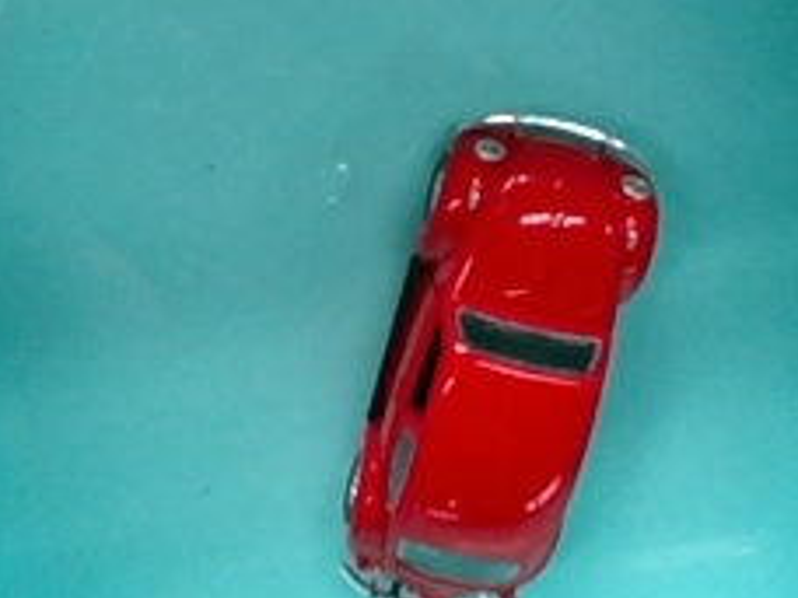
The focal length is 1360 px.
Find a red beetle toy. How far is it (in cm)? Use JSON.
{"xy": [537, 243], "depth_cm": 27.3}
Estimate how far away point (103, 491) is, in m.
0.30
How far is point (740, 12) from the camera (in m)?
0.29
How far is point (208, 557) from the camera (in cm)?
31.0
